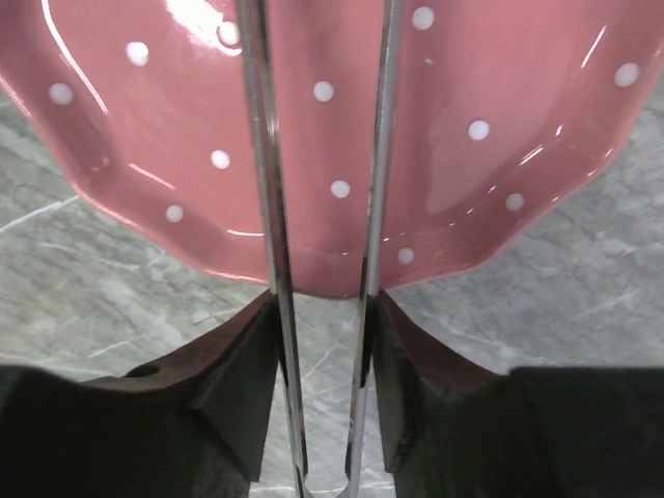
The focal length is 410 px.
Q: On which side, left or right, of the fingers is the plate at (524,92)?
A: right
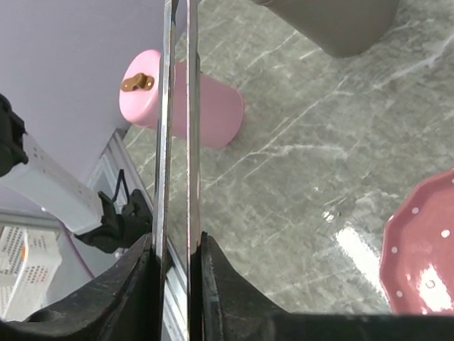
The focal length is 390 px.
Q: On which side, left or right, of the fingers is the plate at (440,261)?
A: right
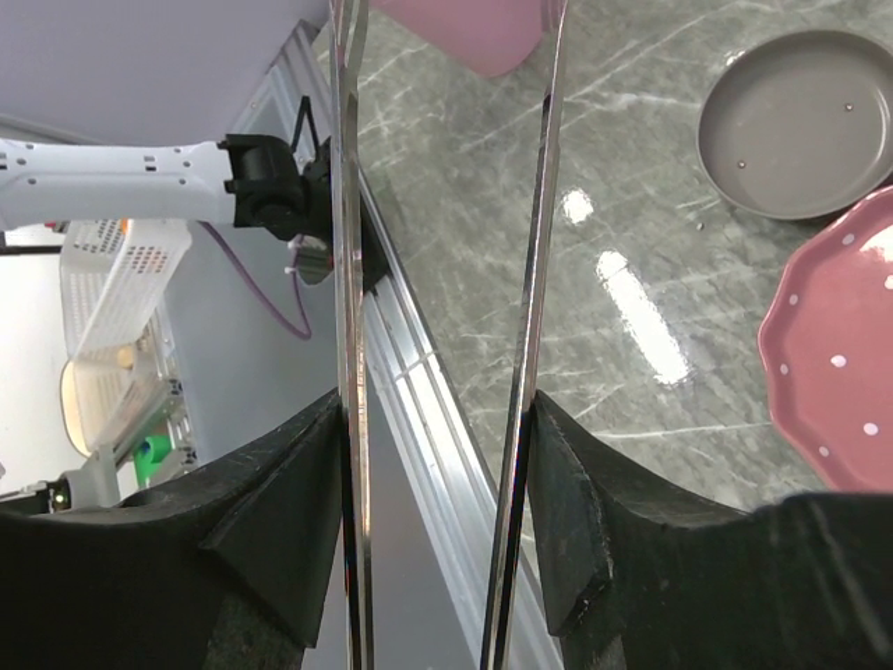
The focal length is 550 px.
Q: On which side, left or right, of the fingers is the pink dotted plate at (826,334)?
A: right
